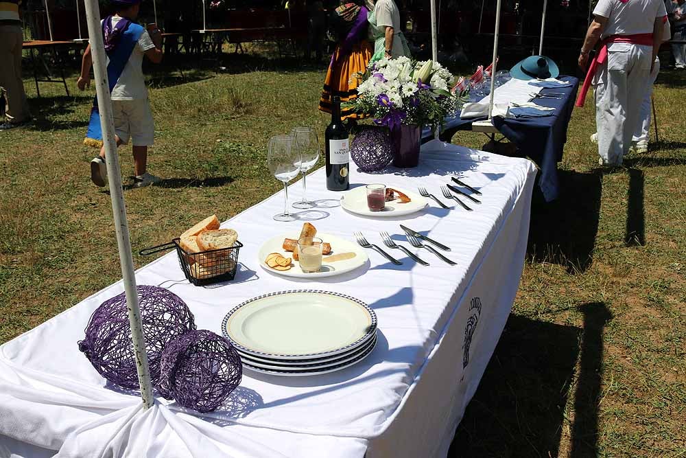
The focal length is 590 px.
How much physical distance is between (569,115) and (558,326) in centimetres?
253

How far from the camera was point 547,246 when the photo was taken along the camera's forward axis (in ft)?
13.2

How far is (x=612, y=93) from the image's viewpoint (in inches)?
218

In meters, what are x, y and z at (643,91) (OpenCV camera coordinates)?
(2.88, -1.31, 5.64)

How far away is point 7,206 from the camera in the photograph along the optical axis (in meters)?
4.70

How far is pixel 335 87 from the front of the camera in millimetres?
6879

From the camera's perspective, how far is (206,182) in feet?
17.8

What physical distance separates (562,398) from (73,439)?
2.13 metres

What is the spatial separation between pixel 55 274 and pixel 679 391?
3.47 m

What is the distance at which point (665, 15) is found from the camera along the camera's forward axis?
17.1ft

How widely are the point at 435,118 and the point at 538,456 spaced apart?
1434 mm

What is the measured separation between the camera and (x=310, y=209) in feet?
7.06

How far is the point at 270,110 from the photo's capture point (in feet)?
27.5

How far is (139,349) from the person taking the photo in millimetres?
1017

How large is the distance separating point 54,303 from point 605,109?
4.97 metres

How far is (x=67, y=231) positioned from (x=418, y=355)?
372 centimetres

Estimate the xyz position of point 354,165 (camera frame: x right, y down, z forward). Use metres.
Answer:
(0.05, -0.30, 2.75)

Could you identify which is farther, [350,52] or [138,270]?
[350,52]

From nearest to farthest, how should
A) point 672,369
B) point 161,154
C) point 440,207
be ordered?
point 440,207
point 672,369
point 161,154

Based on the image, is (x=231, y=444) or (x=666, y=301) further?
(x=666, y=301)

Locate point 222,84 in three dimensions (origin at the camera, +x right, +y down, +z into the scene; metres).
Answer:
(-2.23, -2.69, 10.93)

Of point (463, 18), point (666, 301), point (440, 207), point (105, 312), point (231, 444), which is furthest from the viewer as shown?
point (463, 18)

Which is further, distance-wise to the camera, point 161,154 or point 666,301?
point 161,154
